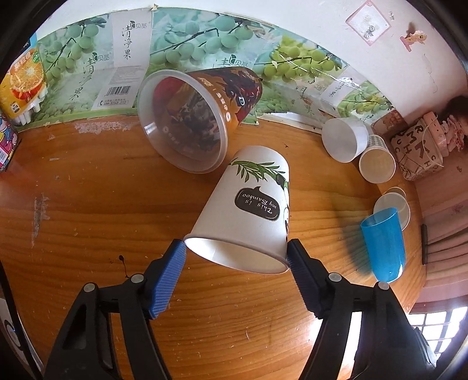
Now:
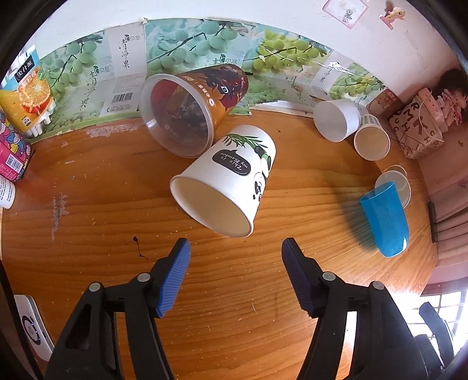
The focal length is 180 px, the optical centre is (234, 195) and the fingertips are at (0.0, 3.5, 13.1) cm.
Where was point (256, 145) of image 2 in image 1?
[275, 173]
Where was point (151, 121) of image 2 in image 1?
[152, 124]
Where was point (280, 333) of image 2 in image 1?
[272, 358]
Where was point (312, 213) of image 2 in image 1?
[315, 238]
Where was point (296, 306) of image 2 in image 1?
[290, 333]
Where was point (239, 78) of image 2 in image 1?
[256, 87]
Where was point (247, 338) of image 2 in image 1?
[238, 363]
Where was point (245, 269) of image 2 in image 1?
[241, 298]
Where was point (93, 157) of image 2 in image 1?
[80, 157]
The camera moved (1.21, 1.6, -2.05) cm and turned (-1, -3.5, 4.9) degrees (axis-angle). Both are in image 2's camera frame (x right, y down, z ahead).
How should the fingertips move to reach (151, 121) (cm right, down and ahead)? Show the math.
Same point in image 1: (152, 124)
Lens distortion: too large to triangulate
Depth by eye ~ 17.1 cm
Right of the camera ~ -9.1 cm
Down from the camera ~ -8.2 cm
Offset = (right, down, depth) - fingertips = (-9.1, -8.2, 17.1) - (0.0, 3.5, 13.1) = (-9.1, -11.7, 4.0) cm
Between the fingers? no
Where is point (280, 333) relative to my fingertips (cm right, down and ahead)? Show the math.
Same point in image 1: (272, 358)
Lens distortion: too large to triangulate
Depth by eye ~ 14.7 cm
Right of the camera ~ 4.9 cm
Down from the camera ~ 14.9 cm
Offset = (right, down, depth) - fingertips = (4.9, 14.9, 14.7) - (0.0, 3.5, 13.1) = (4.9, 11.4, 1.6) cm
Between the fingers? no
